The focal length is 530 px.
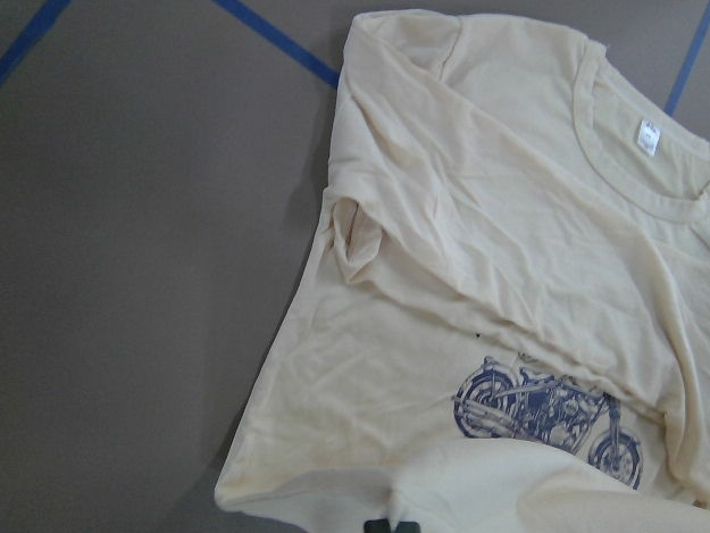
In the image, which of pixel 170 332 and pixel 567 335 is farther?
pixel 567 335

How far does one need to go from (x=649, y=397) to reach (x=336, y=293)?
10.29 inches

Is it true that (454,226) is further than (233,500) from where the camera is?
Yes

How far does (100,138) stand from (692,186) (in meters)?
0.449

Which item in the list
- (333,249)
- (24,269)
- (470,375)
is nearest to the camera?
(24,269)

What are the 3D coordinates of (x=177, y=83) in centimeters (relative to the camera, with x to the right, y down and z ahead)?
(-10.4, -10.8, 31.1)

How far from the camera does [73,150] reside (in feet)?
0.954

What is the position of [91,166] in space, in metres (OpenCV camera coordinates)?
(-0.146, -0.056, 0.293)

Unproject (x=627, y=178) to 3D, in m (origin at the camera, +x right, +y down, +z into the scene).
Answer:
(0.214, -0.069, 0.414)

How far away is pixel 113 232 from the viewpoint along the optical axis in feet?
0.970

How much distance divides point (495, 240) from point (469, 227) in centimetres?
2.2

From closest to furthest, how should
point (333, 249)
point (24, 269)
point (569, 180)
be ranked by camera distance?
point (24, 269) → point (333, 249) → point (569, 180)

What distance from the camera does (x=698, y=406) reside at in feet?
1.381

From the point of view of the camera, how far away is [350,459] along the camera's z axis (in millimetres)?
333

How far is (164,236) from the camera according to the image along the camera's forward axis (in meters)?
0.304

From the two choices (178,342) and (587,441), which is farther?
(587,441)

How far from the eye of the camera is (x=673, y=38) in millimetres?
443

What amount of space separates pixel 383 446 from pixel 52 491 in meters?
0.189

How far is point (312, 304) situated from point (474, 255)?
12.0 centimetres

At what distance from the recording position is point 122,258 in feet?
0.973

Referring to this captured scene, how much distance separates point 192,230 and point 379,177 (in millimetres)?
123

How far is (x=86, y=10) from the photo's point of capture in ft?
0.972

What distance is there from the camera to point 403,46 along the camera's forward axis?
0.361m
